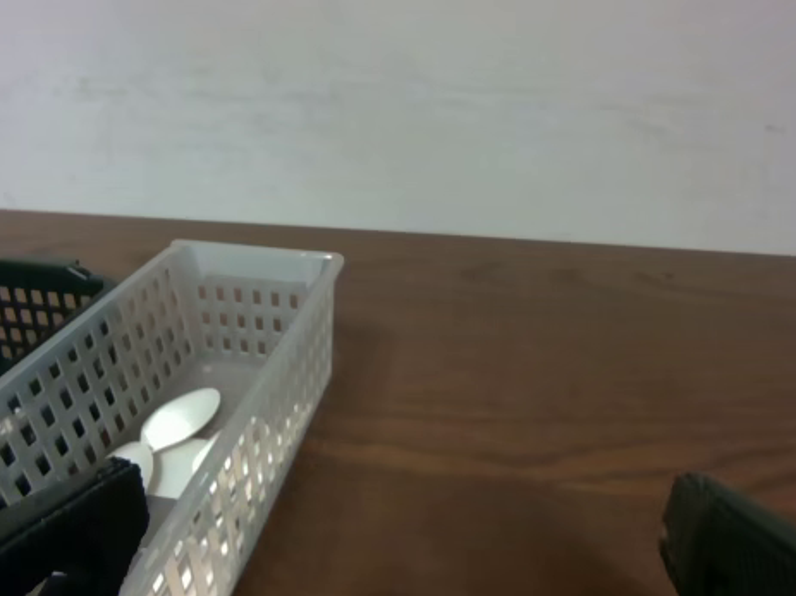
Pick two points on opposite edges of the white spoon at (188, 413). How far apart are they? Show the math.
True size ≈ 5.3 cm
Opposite edges: (140, 438), (220, 398)
Size in the image = √((220 - 140)² + (438 - 398)²) = 89 px
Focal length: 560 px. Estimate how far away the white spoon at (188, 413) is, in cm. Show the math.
Depth = focal length · true size / size in the image = 560 · 5.3 / 89 = 33.3 cm
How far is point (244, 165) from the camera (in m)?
0.600
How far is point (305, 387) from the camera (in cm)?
32.7
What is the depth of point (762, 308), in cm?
48.9
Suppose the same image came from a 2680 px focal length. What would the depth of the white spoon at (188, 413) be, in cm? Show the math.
Depth = focal length · true size / size in the image = 2680 · 5.3 / 89 = 159.6 cm
